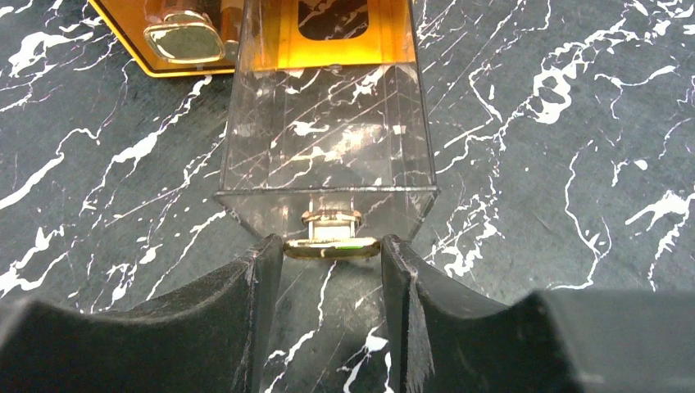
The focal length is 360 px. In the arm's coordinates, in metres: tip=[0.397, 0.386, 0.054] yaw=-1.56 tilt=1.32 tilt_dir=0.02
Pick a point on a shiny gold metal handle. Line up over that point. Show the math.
Shiny gold metal handle: pixel (331, 246)
Where the gripper would land: (329, 242)
Error right in the image ≈ 0.002 m
Error up in the image ≈ -0.004 m
Image right, in the arm's axes = (cos(yaw), sin(yaw)) = (cos(-1.56), sin(-1.56)) = (0.011, -1.000)
Image up, in the arm's axes = (-sin(yaw), cos(yaw)) = (1.000, 0.011)
Move = error right × image right + error up × image up = 0.002 × (0.011, -1.000) + (-0.004) × (1.000, 0.011) = (-0.004, -0.002) m
Goal = tip + move = (0.397, 0.386) + (-0.004, -0.002) = (0.393, 0.384) m
Distance to move = √((-0.004)² + (-0.002)²) = 0.004 m
Lined up before moving (within 0.02 m)? 0.004 < 0.02, so yes
